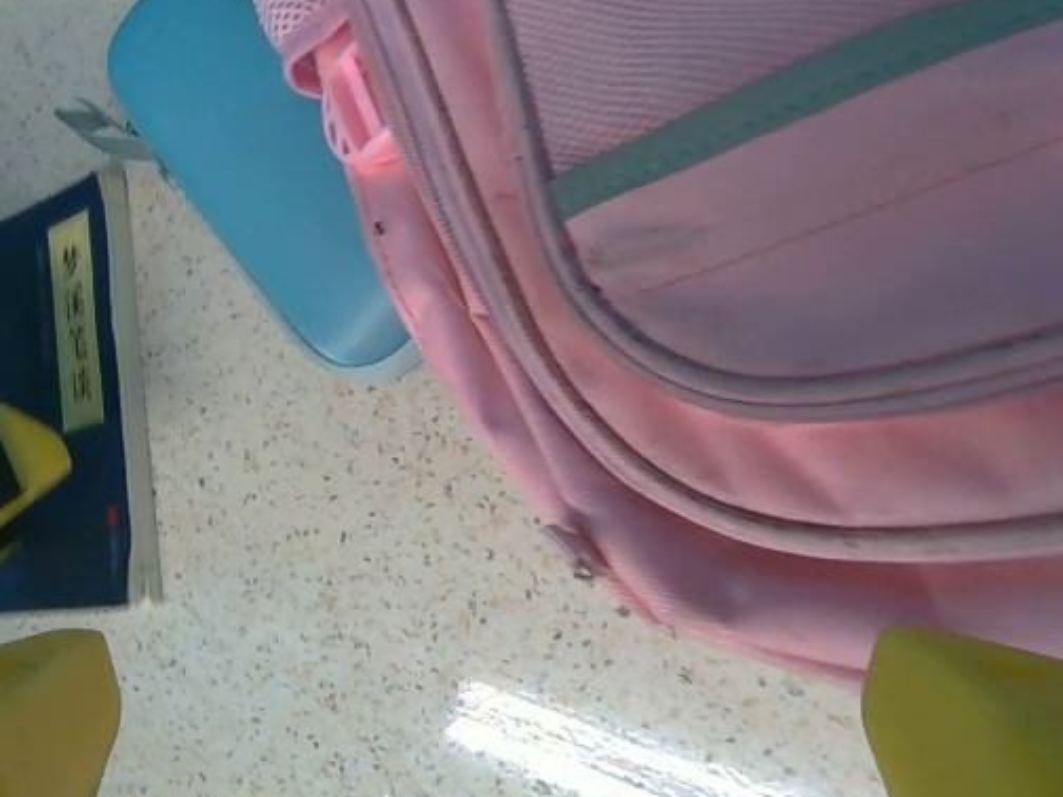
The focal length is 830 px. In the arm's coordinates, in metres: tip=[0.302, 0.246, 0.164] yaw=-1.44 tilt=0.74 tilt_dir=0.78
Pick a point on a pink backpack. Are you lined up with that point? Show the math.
Pink backpack: at (741, 150)
Spot straight below the gripper: (676, 579)
Gap right in the picture: about 0.017 m
Gap up in the picture: about 0.078 m
Picture right, in the arm's axes = (cos(yaw), sin(yaw)) = (cos(-1.44), sin(-1.44)) = (0.130, -0.991)
Picture up, in the arm's axes = (-sin(yaw), cos(yaw)) = (0.991, 0.130)
Move = gap right * picture right + gap up * picture up = 0.017 * (0.130, -0.991) + 0.078 * (0.991, 0.130) = (0.080, -0.007) m
Goal = tip + move = (0.302, 0.246) + (0.080, -0.007) = (0.382, 0.239) m
Distance to move = sqrt(0.080^2 + (-0.007)^2) = 0.080 m
Lined up (within 0.02 m)? 0.080 >= 0.02, so no
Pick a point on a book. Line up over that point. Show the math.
Book: at (43, 319)
Spot straight below the gripper: (676, 579)
Gap right in the picture: about -0.303 m
Gap up in the picture: about 0.085 m
Picture right, in the arm's axes = (cos(yaw), sin(yaw)) = (cos(-1.44), sin(-1.44)) = (0.130, -0.991)
Picture up, in the arm's axes = (-sin(yaw), cos(yaw)) = (0.991, 0.130)
Move = gap right * picture right + gap up * picture up = -0.303 * (0.130, -0.991) + 0.085 * (0.991, 0.130) = (0.045, 0.311) m
Goal = tip + move = (0.302, 0.246) + (0.045, 0.311) = (0.347, 0.557) m
Distance to move = sqrt(0.045^2 + 0.311^2) = 0.314 m
Lined up to begin with (within 0.02 m)? 0.314 >= 0.02, so no
